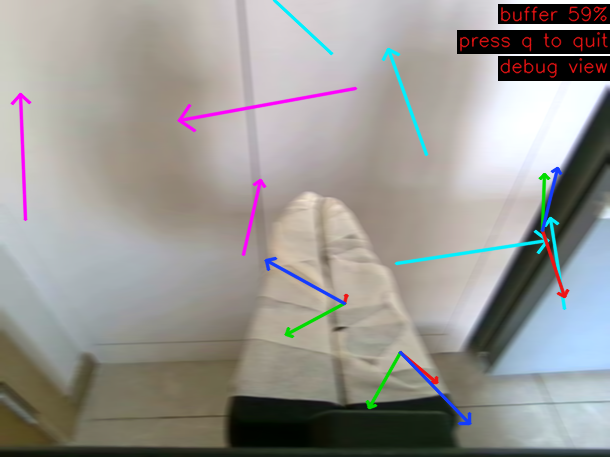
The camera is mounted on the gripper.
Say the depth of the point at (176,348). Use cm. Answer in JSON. {"result_cm": 105.1}
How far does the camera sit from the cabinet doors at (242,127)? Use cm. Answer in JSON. {"result_cm": 61.8}
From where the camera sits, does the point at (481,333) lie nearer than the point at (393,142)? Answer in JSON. {"result": false}
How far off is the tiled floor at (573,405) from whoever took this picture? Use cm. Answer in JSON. {"result_cm": 107.1}
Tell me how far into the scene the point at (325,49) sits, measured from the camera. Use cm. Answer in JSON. {"result_cm": 54.9}
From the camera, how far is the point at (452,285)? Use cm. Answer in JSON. {"result_cm": 94.2}
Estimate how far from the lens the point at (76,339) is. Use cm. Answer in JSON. {"result_cm": 97.2}
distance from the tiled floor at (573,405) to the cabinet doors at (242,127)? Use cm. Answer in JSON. {"result_cm": 107.9}
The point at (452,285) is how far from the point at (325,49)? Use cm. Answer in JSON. {"result_cm": 61.7}
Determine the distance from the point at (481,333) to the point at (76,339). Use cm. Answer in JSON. {"result_cm": 103.2}
